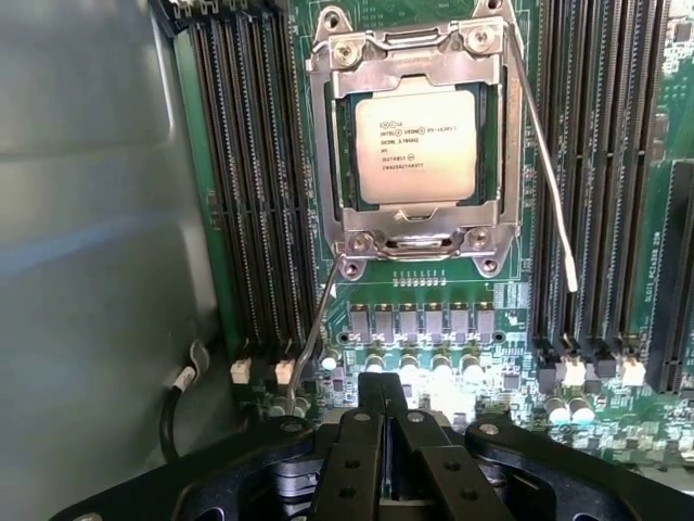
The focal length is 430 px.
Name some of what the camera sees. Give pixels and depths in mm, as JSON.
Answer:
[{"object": "seated cpu", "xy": [416, 148], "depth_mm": 155}]

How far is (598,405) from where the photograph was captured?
0.596 feet

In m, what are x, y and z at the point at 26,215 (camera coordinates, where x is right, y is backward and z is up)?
(-0.079, -0.105, 0.012)

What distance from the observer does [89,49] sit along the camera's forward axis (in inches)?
4.94

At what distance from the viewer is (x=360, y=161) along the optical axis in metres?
0.159

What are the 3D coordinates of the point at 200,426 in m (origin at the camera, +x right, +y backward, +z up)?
(-0.062, -0.179, -0.068)

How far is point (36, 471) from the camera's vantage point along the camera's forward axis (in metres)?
0.109

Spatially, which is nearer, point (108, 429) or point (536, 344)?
point (108, 429)

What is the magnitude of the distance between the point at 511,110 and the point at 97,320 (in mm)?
154

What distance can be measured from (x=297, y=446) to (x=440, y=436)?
33mm

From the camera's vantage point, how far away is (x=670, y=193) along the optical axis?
0.501ft

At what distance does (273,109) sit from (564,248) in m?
0.122

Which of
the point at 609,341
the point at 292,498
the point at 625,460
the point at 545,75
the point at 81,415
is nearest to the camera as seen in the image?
the point at 292,498

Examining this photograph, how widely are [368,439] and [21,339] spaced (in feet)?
0.288

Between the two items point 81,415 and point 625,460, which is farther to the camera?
point 625,460

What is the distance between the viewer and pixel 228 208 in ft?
0.577

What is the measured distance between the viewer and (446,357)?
0.185 metres

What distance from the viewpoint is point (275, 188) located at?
6.73 inches
